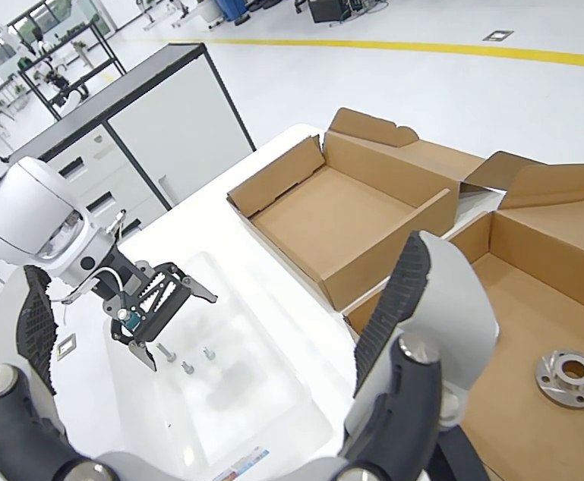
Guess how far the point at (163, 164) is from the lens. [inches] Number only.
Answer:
45.0
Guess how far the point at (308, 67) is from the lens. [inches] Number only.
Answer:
121.3
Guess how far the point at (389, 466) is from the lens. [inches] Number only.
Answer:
2.6
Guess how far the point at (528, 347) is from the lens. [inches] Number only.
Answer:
15.8
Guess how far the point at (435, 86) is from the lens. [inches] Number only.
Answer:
86.0
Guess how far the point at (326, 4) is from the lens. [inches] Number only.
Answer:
138.5
